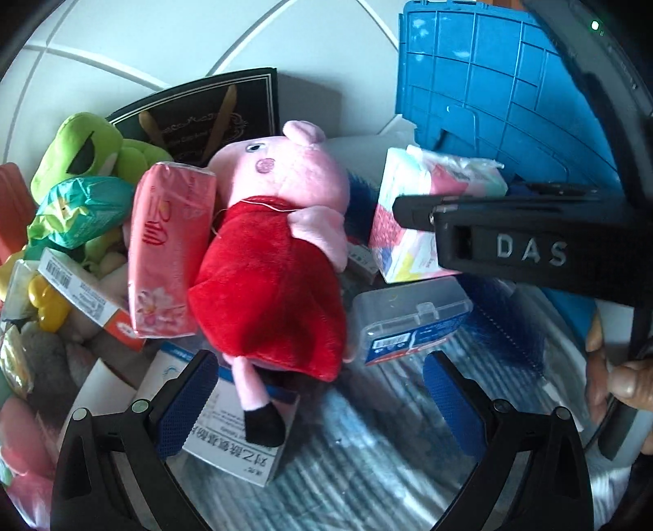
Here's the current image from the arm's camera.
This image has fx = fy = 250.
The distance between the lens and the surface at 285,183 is 15.8 cm.
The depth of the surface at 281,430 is 13.1 cm.
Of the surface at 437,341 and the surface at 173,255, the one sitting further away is the surface at 437,341.
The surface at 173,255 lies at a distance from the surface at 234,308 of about 6.0 cm.
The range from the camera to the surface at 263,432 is 12.9 cm.
